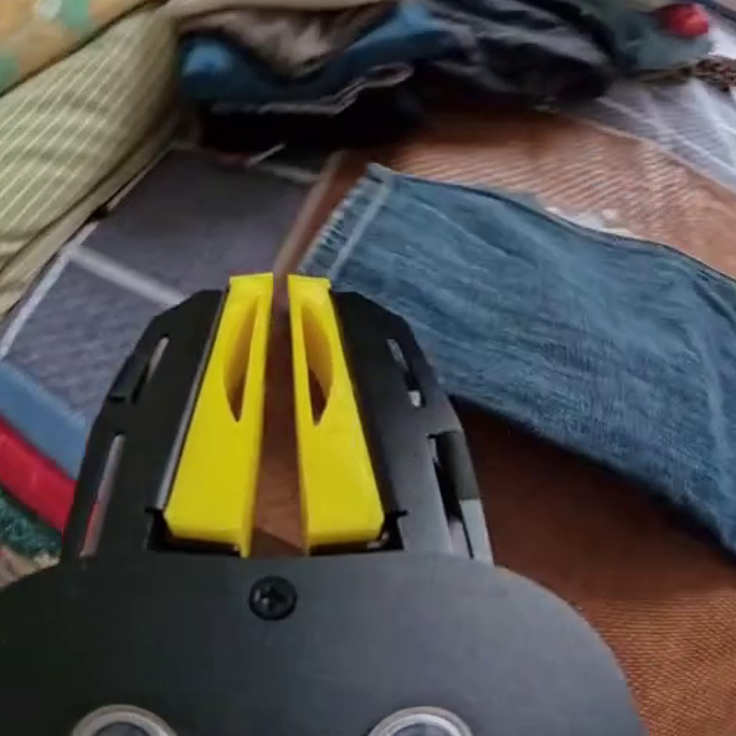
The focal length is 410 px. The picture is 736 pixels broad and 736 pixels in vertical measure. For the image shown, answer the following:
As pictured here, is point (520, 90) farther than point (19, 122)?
Yes

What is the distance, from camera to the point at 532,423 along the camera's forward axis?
379 millimetres

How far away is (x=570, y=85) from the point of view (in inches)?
21.60

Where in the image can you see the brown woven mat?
(700, 622)

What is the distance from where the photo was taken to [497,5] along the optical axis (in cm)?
53.0

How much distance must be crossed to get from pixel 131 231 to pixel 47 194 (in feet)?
0.37

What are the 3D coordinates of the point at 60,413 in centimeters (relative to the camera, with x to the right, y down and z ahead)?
(-29.0, 5.8, 33.1)

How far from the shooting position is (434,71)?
46.9 cm

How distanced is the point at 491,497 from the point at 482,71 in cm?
55.2

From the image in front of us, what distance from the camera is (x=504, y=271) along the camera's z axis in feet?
1.46

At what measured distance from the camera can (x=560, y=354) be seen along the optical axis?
0.41 m

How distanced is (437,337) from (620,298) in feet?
0.81

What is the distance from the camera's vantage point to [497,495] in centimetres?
36.7

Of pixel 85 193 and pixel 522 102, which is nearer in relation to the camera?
pixel 85 193

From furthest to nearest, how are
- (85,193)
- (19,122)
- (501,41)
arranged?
1. (501,41)
2. (85,193)
3. (19,122)

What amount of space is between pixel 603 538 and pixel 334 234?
0.41 metres

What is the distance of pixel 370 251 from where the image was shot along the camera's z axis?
1.422ft

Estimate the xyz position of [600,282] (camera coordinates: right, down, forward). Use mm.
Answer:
(282, -87, 459)

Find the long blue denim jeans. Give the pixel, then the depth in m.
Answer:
[626, 359], 0.421 m
